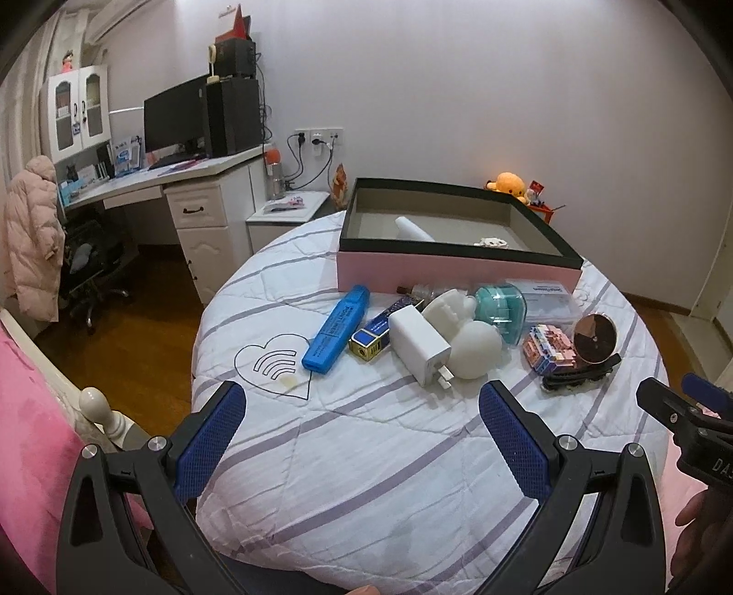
the white charger at x=419, y=343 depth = 186 millimetres
farther one between point x=265, y=411 and the white desk at x=183, y=192 = the white desk at x=183, y=192
foreground pick, point x=210, y=348 vs the white striped quilt at x=366, y=457 = the white striped quilt at x=366, y=457
camera depth of the blue marker at x=337, y=329 = 225 millimetres
distance from camera to the teal holder at x=501, y=309 = 214 millimetres
